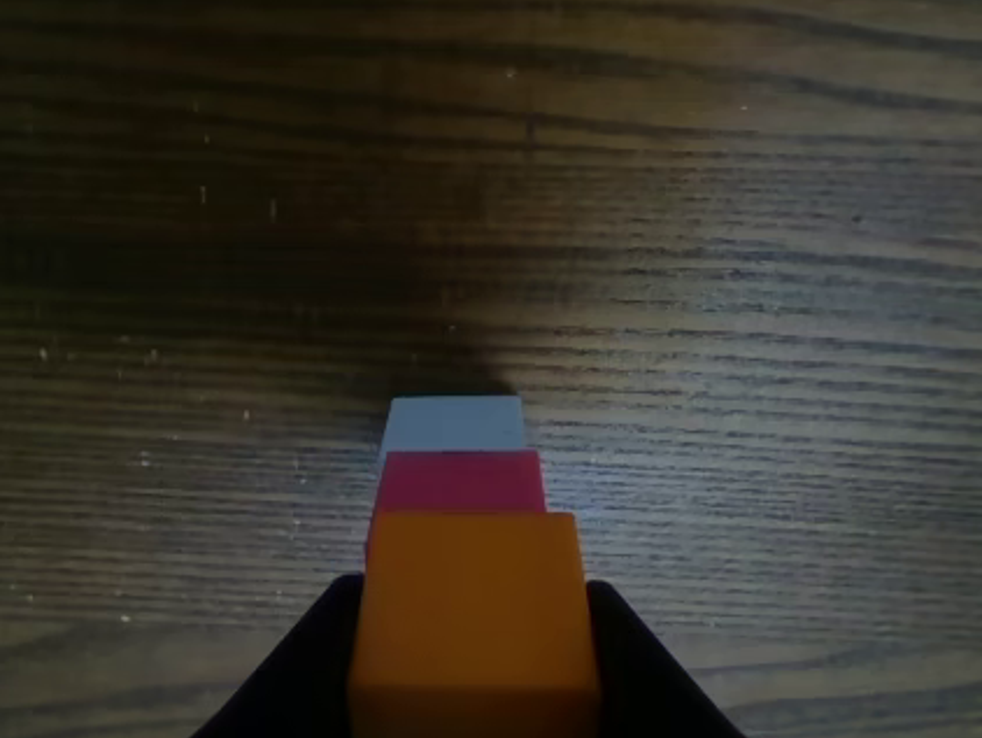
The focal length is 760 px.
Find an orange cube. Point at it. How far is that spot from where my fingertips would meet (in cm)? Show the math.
Where the fingertips would meet: pixel (464, 625), depth ~ 9.6 cm
Orange cube: pixel (471, 666), depth ~ 7.8 cm
Ahead = object depth - fingertip depth = 7.8 - 9.6 = -1.8 cm
Right of the fingertips ~ 0.1 cm
Down from the fingertips ~ -0.3 cm
Distance = sqrt(ahead**2 + right**2 + down**2) = sqrt((-1.8)**2 + 0.1**2 + (-0.3)**2) = 1.8 cm
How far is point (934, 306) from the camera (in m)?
0.145
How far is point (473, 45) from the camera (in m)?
0.131
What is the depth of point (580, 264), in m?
0.143
